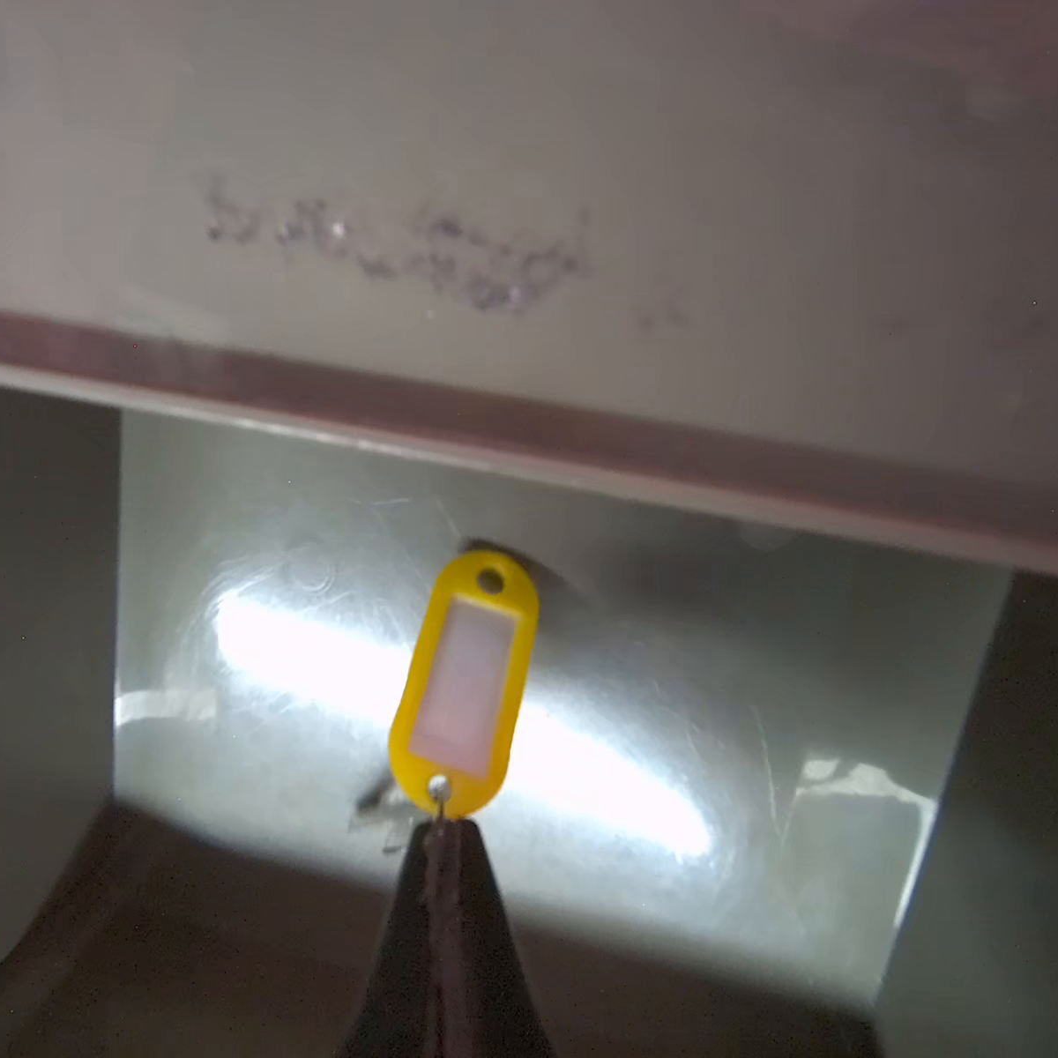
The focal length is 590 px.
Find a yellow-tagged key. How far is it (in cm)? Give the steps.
Position in the image: (454, 725)
Edge pixels: (410, 667), (521, 697)
Size in pixels = √((521 − 410)² + (697 − 667)²) = 115 px
Physical size ≈ 2.3 cm
Depth = focal length × physical size ÷ size in pixels = 590 × 2.3 ÷ 115 = 11.8 cm
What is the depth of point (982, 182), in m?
0.058
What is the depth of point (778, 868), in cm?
13.5
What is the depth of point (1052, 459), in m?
0.060
